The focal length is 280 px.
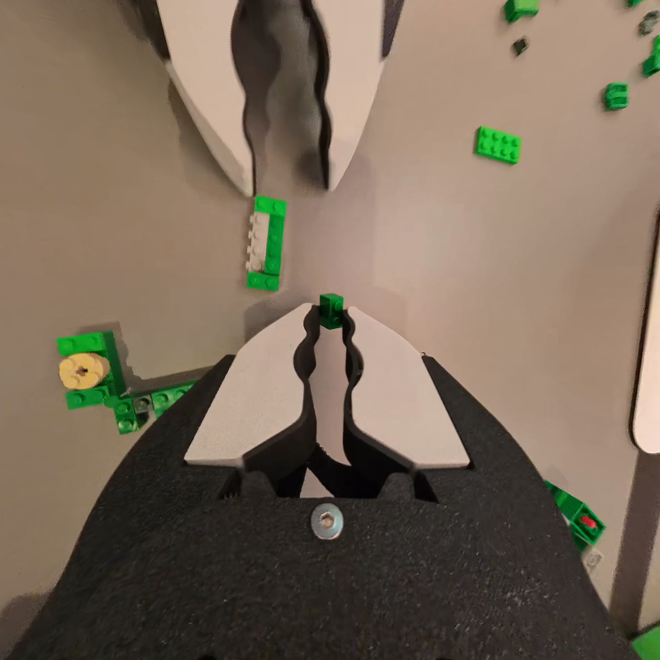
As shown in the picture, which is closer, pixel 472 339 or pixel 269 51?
pixel 269 51

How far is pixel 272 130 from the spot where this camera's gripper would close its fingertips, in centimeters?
10.3

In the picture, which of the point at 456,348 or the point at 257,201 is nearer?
the point at 257,201

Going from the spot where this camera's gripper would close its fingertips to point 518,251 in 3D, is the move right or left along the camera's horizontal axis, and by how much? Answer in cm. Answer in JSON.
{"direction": "right", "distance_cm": 13.3}

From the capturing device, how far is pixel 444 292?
184mm

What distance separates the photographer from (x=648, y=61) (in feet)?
0.68

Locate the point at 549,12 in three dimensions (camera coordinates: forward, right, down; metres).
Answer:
(0.186, 0.147, -0.213)

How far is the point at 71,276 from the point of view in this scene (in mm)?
132

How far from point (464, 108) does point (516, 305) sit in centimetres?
13.4

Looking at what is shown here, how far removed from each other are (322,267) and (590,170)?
0.715 ft

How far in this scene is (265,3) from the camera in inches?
5.64

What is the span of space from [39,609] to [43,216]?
195 millimetres

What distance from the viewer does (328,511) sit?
51 millimetres

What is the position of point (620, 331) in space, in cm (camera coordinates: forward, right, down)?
(22.7, 23.9, 0.1)

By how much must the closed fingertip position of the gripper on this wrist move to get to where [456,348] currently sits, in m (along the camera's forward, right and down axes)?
(0.046, 0.087, 0.022)

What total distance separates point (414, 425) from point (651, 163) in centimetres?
31.9

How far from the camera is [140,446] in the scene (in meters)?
0.07

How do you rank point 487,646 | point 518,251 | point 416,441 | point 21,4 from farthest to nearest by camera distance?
1. point 518,251
2. point 21,4
3. point 416,441
4. point 487,646

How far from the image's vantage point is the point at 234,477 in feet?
0.20

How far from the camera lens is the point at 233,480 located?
6.1cm

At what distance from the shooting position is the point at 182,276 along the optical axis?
0.472 ft

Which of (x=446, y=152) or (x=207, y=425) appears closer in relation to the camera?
(x=207, y=425)

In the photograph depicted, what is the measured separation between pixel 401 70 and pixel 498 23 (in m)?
0.08

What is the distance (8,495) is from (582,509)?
33.4 centimetres

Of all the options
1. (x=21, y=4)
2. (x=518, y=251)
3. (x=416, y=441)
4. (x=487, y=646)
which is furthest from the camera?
(x=518, y=251)

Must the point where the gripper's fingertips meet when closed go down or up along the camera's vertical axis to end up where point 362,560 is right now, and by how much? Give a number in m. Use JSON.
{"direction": "down", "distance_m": 0.047}

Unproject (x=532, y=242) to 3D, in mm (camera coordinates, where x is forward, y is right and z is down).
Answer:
(198, 145, -63)
